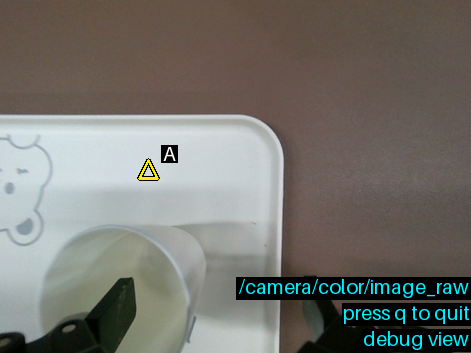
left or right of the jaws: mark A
Left, I think.
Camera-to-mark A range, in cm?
Mark A sits about 22 cm away.
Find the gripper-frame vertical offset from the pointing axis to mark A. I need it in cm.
6 cm up in the tool frame.
